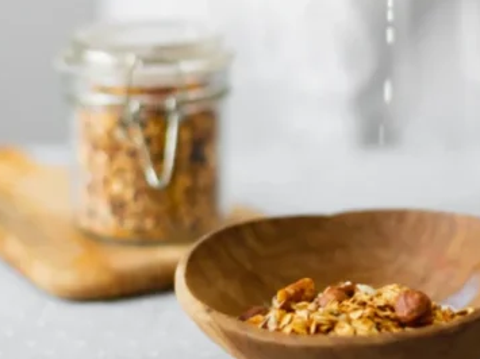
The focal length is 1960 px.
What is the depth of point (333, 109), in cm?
125.8
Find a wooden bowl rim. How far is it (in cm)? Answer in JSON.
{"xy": [367, 339], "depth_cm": 77.7}
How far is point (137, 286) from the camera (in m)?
0.967
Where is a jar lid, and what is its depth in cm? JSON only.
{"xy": [145, 51], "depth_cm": 102.2}
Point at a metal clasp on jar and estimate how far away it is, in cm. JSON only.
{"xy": [171, 126], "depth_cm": 101.1}
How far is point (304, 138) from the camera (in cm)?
126.6
